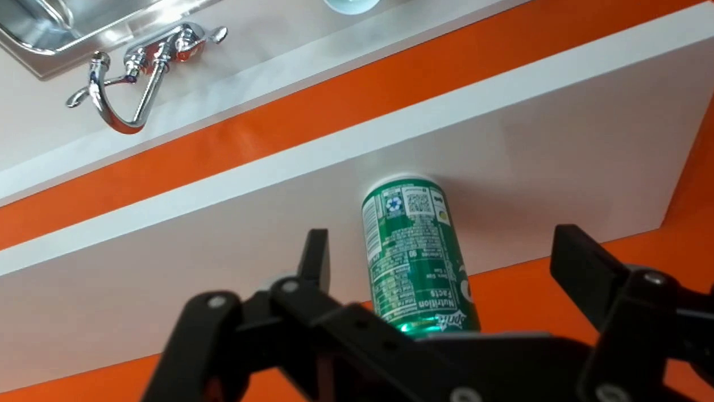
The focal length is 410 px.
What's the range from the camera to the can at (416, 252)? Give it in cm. 22.8
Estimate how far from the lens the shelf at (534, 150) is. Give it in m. 0.254
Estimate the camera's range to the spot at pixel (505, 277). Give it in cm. 38.1
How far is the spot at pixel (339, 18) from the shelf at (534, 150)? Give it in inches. 21.5
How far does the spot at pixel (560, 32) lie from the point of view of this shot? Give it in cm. 55.6
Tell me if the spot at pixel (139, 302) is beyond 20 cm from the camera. yes
